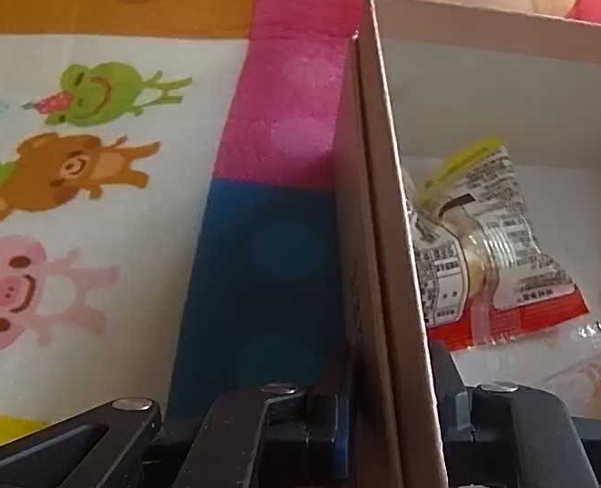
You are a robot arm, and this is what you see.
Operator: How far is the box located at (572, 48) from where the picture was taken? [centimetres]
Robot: 21.0 cm
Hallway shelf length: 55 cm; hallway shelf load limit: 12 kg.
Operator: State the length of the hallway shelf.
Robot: The hallway shelf is 55 cm long.
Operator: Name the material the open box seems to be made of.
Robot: The open box seems to be made of cardboard.
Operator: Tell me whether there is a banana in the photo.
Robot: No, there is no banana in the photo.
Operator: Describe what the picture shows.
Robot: Black gripper fingers are at the bottom of the view, with an open box holding a plastic-wrapped package on the right and a colorful mat printed with cartoon animals on the left.
